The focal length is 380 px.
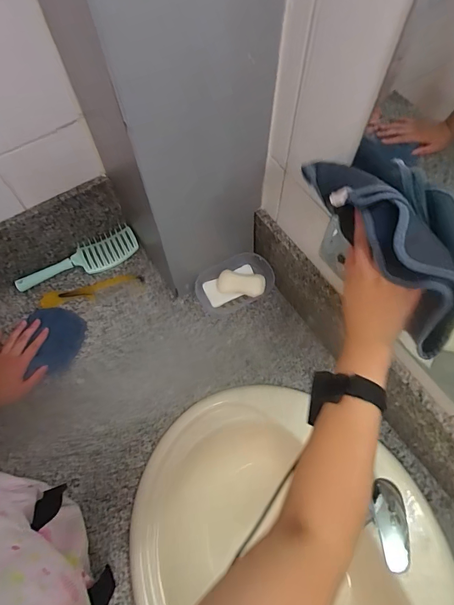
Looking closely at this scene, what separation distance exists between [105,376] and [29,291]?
0.789 feet

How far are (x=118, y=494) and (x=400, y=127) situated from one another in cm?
98.8

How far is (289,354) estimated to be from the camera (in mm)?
706

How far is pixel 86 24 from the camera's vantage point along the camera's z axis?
0.463 metres

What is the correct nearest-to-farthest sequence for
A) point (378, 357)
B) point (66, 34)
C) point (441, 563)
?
point (378, 357) < point (66, 34) < point (441, 563)

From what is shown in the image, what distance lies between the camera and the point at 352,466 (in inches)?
14.21

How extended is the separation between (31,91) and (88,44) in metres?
0.108

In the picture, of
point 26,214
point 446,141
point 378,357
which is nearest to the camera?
point 378,357

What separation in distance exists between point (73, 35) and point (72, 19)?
0.024 metres

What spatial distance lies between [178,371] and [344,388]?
1.181 ft

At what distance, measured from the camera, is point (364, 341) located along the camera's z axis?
0.431m

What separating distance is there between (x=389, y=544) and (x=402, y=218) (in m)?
0.451

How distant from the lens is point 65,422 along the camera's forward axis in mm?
654

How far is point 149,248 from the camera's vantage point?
0.778 m

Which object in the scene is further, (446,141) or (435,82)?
(435,82)

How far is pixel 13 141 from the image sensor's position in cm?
56.1

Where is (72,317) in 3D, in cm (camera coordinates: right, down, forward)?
(-30.1, 2.9, 73.3)

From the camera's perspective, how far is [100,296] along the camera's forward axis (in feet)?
2.473

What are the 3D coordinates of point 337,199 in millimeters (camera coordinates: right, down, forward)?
(118, -110, 402)

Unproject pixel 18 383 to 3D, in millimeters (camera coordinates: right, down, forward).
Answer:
(-373, 145, 673)

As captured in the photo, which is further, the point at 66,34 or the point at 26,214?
the point at 26,214

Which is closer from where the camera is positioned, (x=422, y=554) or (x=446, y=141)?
(x=422, y=554)

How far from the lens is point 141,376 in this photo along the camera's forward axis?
0.694m
